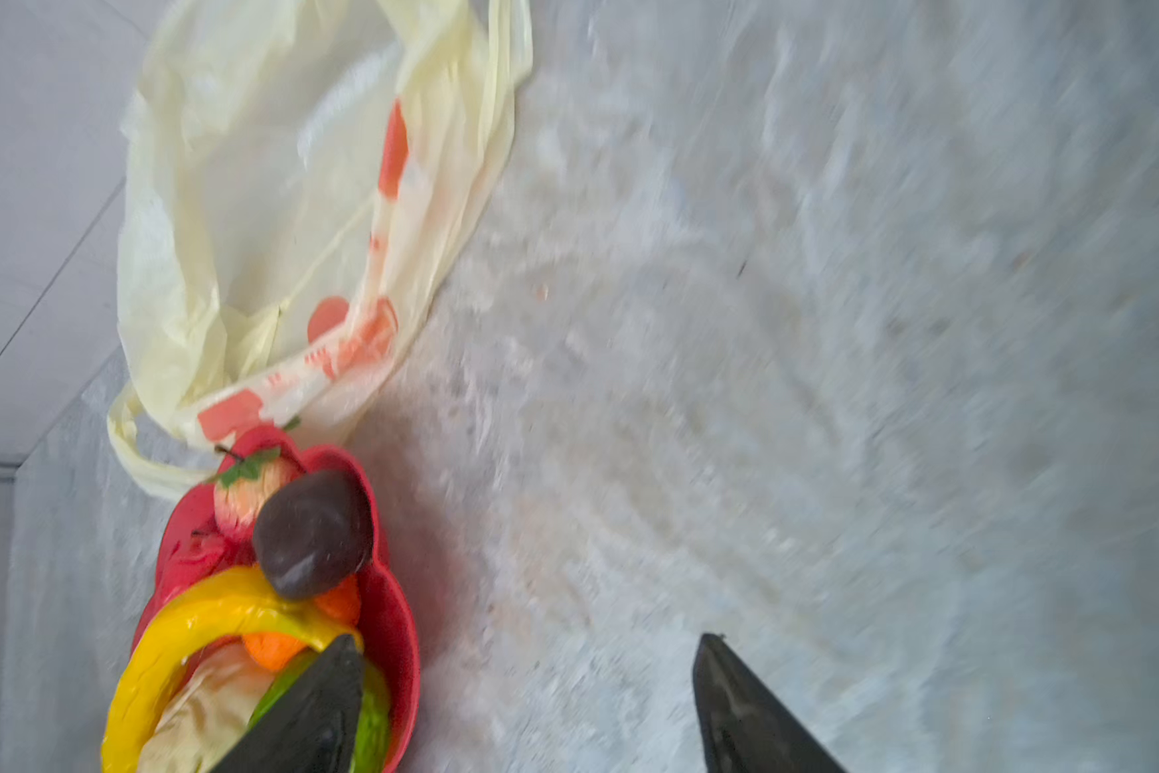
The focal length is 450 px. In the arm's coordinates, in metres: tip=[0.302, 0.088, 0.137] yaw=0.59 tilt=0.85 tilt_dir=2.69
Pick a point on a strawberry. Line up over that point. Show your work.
Strawberry: at (261, 472)
Going straight down, the gripper lands at: (668, 582)
Offset right in the image: about -0.214 m
Offset up in the image: about 0.048 m
Image right, in the arm's axes = (cos(yaw), sin(yaw)) = (cos(0.59), sin(0.59)) = (0.831, 0.556)
Image up, in the arm's axes = (-sin(yaw), cos(yaw)) = (-0.556, 0.831)
Move = offset right * image right + offset up * image up = -0.214 * (0.831, 0.556) + 0.048 * (-0.556, 0.831) = (-0.205, -0.079) m
Target = tip + move = (0.302, 0.088) + (-0.205, -0.079) = (0.097, 0.009) m
Length of the move = sqrt((-0.205)^2 + (-0.079)^2) = 0.220 m
Lined up to begin with (within 0.02 m)? 0.220 >= 0.02, so no
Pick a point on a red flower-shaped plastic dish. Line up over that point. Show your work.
Red flower-shaped plastic dish: at (198, 552)
Going straight down, the gripper lands at: (668, 582)
Offset right in the image: about -0.257 m
Offset up in the image: about 0.005 m
Image right, in the arm's axes = (cos(yaw), sin(yaw)) = (cos(0.59), sin(0.59)) = (0.831, 0.556)
Image up, in the arm's axes = (-sin(yaw), cos(yaw)) = (-0.556, 0.831)
Move = offset right * image right + offset up * image up = -0.257 * (0.831, 0.556) + 0.005 * (-0.556, 0.831) = (-0.216, -0.139) m
Target = tip + move = (0.302, 0.088) + (-0.216, -0.139) = (0.086, -0.051) m
Length of the move = sqrt((-0.216)^2 + (-0.139)^2) = 0.257 m
Lined up to begin with (within 0.02 m)? 0.257 >= 0.02, so no
